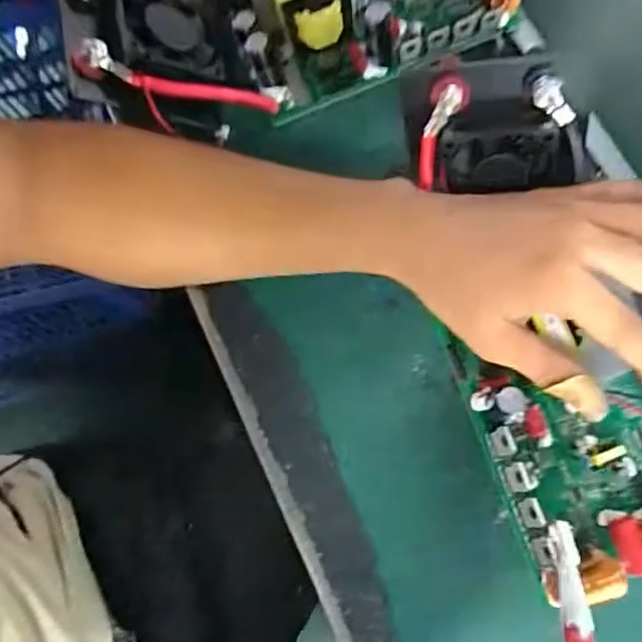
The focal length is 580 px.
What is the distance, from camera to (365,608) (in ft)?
1.00

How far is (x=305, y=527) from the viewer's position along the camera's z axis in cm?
32.6

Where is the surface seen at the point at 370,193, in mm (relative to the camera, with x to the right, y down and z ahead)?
(28, -67, 309)

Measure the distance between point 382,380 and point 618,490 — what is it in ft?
0.48

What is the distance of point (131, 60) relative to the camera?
36.8cm

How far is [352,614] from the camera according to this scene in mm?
307

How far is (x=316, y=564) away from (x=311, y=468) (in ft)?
0.17

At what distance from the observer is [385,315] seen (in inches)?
13.87

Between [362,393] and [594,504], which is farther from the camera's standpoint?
[362,393]

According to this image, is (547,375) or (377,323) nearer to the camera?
(547,375)

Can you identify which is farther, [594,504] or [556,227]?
[594,504]

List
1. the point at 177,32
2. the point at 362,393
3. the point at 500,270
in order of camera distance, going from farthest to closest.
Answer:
the point at 177,32 → the point at 362,393 → the point at 500,270

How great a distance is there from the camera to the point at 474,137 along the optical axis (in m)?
0.30

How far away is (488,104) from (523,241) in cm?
9.5

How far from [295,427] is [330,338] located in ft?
0.19

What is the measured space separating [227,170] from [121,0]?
13.2 cm

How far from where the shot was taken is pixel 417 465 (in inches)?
13.13

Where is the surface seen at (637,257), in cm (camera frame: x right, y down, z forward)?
(14.6, -2.9, 25.0)

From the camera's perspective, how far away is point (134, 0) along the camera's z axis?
0.38 meters

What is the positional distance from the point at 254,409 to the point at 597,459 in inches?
7.73

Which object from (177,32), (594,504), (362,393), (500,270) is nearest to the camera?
(500,270)

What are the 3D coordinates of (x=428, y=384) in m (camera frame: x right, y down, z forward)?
(0.065, 0.038, 0.336)

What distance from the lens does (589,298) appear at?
0.809ft
